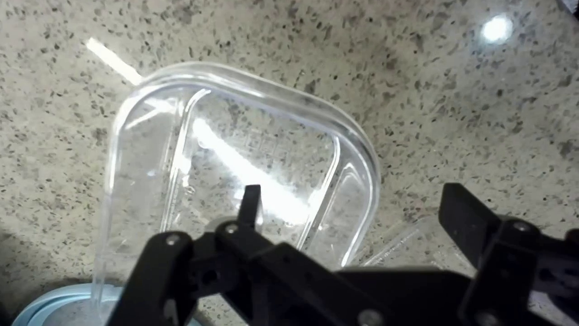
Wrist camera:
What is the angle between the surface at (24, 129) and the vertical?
90°
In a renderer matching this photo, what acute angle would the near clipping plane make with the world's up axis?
66°
